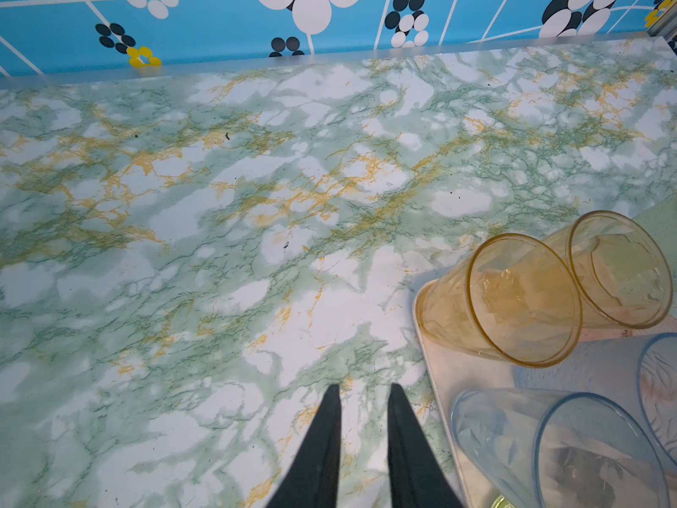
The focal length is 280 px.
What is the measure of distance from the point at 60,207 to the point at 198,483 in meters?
0.299

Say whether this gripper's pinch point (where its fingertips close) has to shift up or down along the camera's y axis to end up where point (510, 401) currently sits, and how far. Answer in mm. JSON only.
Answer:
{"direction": "down", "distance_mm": 54}

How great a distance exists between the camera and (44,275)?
0.313m

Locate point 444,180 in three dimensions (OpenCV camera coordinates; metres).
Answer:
(0.143, -0.093, 0.367)

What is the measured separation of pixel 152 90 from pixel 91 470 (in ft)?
1.263

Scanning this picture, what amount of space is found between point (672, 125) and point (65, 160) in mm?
887

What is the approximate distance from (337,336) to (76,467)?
238 mm

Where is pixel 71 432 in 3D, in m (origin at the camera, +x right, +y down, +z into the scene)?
(-0.228, 0.143, 0.279)

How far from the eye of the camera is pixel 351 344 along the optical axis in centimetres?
30.7

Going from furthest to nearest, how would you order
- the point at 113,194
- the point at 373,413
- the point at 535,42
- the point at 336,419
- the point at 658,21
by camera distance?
the point at 658,21, the point at 535,42, the point at 113,194, the point at 373,413, the point at 336,419

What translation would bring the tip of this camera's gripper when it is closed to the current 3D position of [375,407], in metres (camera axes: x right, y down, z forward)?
(0.031, 0.098, 0.195)

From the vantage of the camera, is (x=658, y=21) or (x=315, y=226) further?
(x=658, y=21)

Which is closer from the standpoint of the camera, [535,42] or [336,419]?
[336,419]

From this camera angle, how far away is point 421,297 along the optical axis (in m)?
0.310

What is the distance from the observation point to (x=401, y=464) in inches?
2.62

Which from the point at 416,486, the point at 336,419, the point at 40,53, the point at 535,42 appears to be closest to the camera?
the point at 416,486

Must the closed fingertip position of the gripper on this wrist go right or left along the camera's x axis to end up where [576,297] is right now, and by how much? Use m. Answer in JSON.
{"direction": "right", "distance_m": 0.154}

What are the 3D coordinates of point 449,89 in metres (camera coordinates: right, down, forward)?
(0.171, -0.238, 0.411)

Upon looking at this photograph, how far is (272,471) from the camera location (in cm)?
27.6

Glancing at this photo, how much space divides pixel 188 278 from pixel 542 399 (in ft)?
1.072

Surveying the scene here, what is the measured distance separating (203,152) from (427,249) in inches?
11.68

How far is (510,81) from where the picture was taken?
16.71 inches

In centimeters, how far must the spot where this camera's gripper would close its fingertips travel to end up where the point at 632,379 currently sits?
19.8

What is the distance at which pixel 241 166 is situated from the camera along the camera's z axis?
358 mm

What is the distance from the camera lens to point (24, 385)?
288mm

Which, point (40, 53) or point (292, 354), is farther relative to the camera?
point (40, 53)

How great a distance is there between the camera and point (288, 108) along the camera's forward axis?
1.263ft
